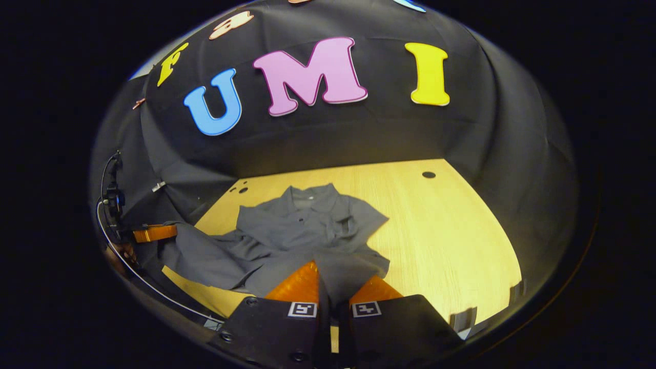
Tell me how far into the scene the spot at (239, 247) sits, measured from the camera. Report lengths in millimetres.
363
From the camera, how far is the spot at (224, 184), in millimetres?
817
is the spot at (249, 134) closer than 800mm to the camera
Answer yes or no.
Yes
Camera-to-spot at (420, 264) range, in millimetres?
269
